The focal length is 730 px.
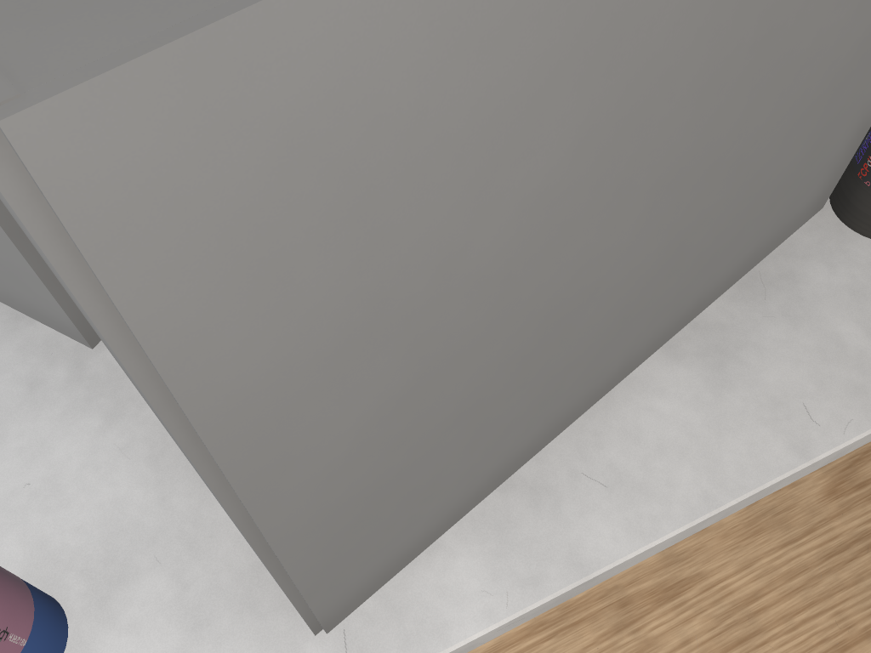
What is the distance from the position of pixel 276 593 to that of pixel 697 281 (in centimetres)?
31.3

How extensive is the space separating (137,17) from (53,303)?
0.396 meters

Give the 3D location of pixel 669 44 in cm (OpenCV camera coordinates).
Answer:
(7.7, -9.2, 24.0)

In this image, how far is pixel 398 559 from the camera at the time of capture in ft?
1.318

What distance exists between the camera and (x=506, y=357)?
319 millimetres

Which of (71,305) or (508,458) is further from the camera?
(71,305)

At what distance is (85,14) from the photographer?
0.421ft

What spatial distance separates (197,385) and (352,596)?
24.0 cm

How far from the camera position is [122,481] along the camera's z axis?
454mm

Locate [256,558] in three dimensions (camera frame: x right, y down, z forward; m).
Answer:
(-0.104, 0.135, 0.425)

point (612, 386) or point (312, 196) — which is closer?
point (312, 196)

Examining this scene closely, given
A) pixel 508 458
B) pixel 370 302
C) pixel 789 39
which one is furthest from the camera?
pixel 508 458

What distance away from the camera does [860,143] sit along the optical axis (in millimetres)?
517

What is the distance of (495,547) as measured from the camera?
426mm

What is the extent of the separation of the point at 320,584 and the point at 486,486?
123 millimetres

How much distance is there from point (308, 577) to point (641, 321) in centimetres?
23.5

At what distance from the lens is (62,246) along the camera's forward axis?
138 mm

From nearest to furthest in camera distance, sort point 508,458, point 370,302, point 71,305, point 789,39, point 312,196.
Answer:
point 312,196, point 370,302, point 789,39, point 508,458, point 71,305

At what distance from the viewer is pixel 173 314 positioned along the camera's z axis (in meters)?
0.164

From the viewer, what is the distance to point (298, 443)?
24.2 cm

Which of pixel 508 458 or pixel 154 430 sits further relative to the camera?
pixel 154 430

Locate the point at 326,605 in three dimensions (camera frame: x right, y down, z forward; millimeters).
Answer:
(-55, 141, 369)

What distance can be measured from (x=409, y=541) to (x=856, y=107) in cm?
37.4
